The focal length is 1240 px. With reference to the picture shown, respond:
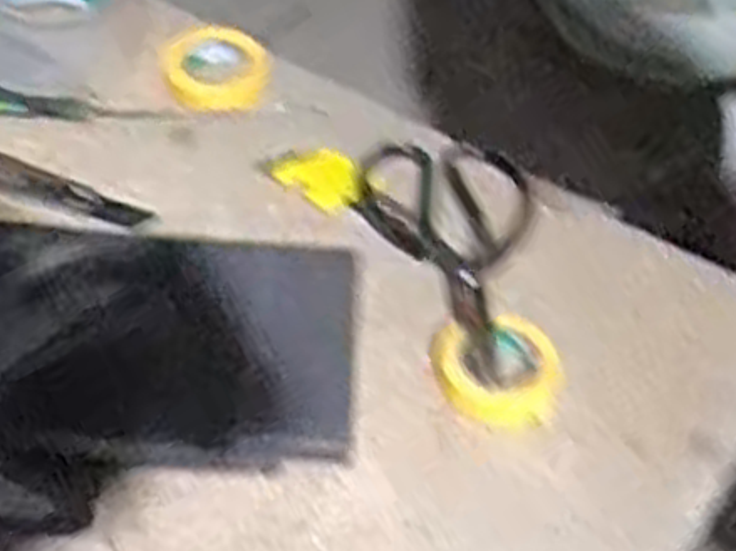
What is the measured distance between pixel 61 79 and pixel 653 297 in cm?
38.6

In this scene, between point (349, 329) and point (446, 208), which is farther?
point (446, 208)

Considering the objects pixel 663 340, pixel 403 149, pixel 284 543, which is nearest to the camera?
pixel 284 543

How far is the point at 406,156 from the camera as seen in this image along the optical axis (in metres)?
0.763

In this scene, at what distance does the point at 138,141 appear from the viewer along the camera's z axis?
76.9 centimetres

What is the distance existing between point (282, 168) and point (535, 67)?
4.737ft

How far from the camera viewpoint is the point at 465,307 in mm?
686

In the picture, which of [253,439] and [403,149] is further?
[403,149]

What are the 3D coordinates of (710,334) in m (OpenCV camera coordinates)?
(0.186, 0.032, 0.698)

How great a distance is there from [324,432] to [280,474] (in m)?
0.030

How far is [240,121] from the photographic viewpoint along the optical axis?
78.7 centimetres

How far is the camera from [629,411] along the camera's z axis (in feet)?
2.145

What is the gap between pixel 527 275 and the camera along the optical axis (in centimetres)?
71.1

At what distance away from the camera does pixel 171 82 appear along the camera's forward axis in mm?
792

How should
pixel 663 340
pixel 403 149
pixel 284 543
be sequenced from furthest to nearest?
1. pixel 403 149
2. pixel 663 340
3. pixel 284 543

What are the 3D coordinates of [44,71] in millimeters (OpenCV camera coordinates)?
(-207, -131, 778)

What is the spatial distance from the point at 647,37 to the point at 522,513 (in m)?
1.601

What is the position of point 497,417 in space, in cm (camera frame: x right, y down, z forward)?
(6.6, 7.4, 64.8)

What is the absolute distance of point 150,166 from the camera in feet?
2.498

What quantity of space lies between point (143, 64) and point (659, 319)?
1.178 ft

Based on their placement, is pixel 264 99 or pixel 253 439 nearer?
pixel 253 439

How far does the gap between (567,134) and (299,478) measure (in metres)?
1.569

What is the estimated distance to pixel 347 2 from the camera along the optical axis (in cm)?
224.4
